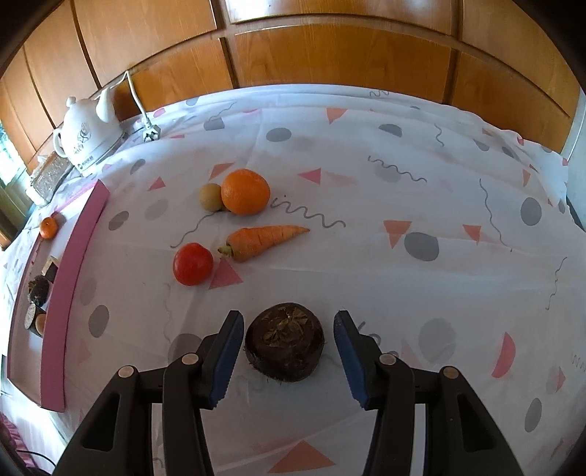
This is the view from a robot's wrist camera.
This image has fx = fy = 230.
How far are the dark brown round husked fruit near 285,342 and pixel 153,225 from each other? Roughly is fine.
7 inches
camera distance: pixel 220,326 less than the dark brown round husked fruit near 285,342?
No
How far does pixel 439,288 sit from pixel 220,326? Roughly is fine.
6 inches
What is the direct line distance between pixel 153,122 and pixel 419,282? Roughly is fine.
21 inches
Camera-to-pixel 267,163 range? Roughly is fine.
9 inches
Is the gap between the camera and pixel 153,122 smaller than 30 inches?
Yes
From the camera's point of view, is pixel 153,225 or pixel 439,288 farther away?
Pixel 153,225
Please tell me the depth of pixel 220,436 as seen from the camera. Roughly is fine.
4 inches
